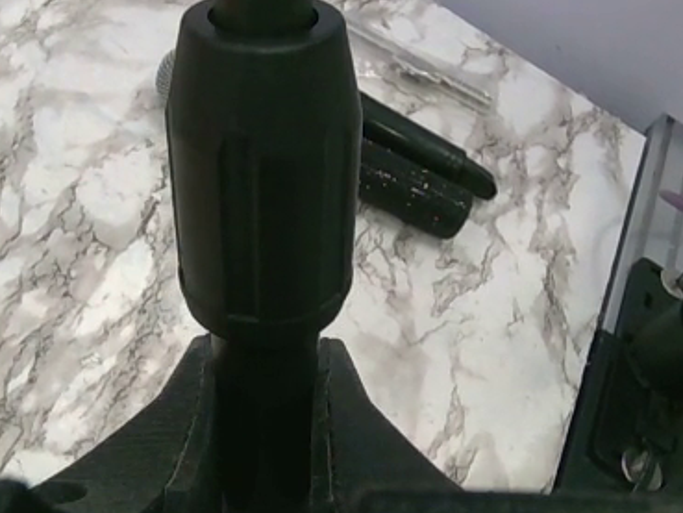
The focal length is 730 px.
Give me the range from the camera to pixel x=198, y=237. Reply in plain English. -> The photo places pixel x=198, y=237 at a depth of 8.9 cm.
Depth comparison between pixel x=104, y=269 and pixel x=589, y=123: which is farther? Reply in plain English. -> Depth comparison of pixel x=104, y=269 and pixel x=589, y=123: the farther is pixel x=589, y=123.
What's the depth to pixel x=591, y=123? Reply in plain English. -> From where the picture was taken, pixel x=591, y=123 is about 69.4 cm away.
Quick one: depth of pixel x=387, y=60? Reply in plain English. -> Pixel x=387, y=60 is at a depth of 62.6 cm.
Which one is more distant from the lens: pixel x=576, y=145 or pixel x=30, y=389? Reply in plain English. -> Of pixel x=576, y=145 and pixel x=30, y=389, the one farther from the camera is pixel x=576, y=145.
